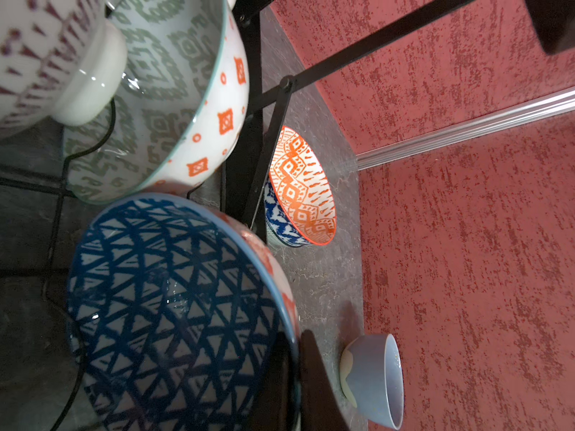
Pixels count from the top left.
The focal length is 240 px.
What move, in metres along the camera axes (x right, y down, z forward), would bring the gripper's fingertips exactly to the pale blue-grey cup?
(0.119, 0.173, 0.256)
